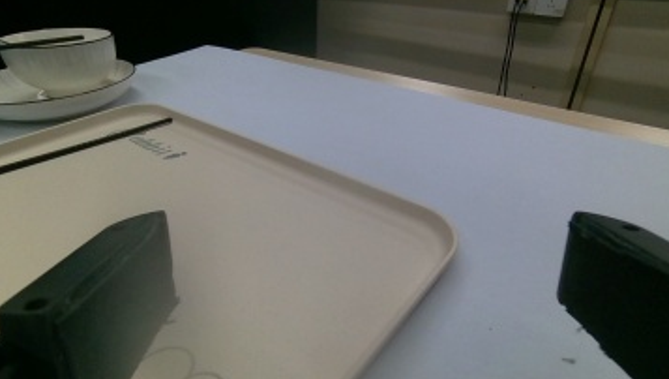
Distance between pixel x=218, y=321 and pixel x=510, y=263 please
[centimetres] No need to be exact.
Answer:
17 centimetres.
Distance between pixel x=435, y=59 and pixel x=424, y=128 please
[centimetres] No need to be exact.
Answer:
137 centimetres.
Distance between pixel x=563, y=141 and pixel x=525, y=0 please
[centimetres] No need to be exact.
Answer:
123 centimetres.
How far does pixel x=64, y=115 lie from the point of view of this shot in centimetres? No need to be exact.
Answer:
42 centimetres.
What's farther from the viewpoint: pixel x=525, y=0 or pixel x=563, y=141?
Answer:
Pixel x=525, y=0.
